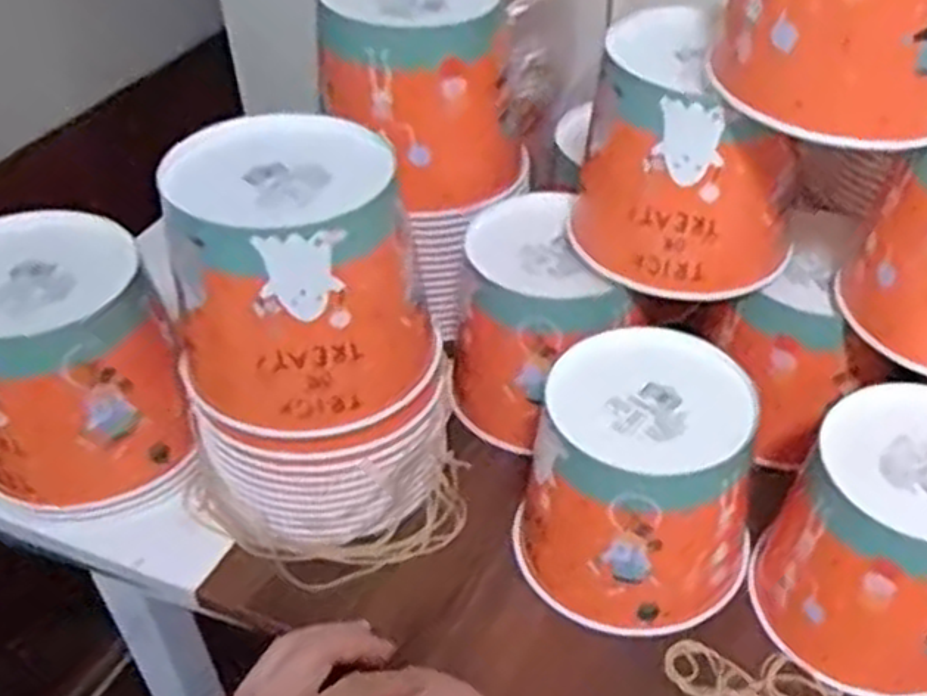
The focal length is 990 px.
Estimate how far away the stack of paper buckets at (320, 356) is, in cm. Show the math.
Opposite edges: (256, 117), (352, 542)
Physical size: about 27.4 cm
Size in the image = sqrt((352 - 256)^2 + (542 - 117)^2) = 436 px
Distance from the camera = focal length * physical size / size in the image = 990 * 27.4 / 436 = 62.2 cm
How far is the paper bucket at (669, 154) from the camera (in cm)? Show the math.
Opposite edges: (688, 6), (688, 303)
Physical size: about 19.4 cm
Size in the image = 303 - 6 = 297 px
Distance from the camera = focal length * physical size / size in the image = 990 * 19.4 / 297 = 64.7 cm
